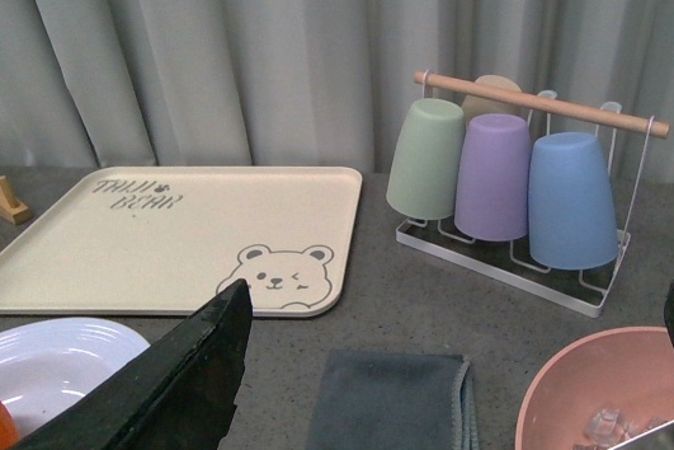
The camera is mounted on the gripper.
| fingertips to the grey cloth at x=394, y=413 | 0.7 in to the left / 10.7 in down / 6.4 in forward |
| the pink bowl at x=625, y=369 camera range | 13.4 in |
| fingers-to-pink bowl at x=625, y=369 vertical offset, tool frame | 8.3 in down |
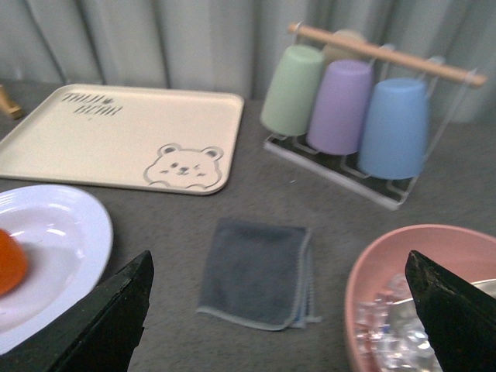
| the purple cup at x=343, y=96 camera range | 14.9 in |
